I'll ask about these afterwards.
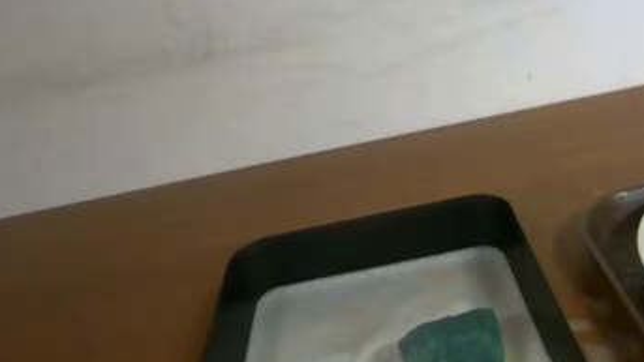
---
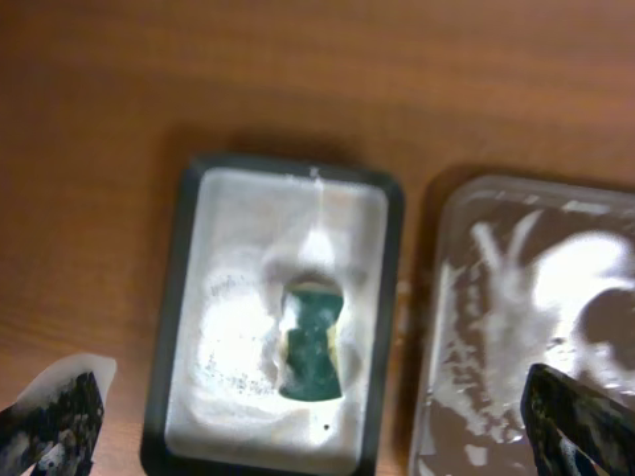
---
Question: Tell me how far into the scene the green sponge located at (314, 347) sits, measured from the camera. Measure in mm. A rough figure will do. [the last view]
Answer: around 348 mm

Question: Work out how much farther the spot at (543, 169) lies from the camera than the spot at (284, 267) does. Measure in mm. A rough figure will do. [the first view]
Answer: around 67 mm

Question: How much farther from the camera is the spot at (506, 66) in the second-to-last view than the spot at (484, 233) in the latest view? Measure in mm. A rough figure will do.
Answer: 197 mm

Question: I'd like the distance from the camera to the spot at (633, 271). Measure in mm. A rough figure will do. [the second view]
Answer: around 385 mm

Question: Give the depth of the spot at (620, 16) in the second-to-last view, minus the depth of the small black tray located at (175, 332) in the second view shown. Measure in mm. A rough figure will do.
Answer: 185 mm

